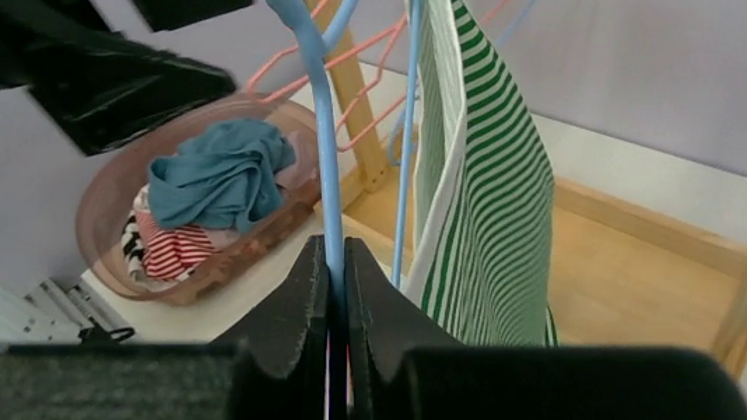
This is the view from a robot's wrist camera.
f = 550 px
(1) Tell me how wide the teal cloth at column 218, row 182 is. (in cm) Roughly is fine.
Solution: Something like 19cm.
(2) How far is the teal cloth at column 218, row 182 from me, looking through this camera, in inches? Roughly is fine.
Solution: The teal cloth at column 218, row 182 sits about 33in away.
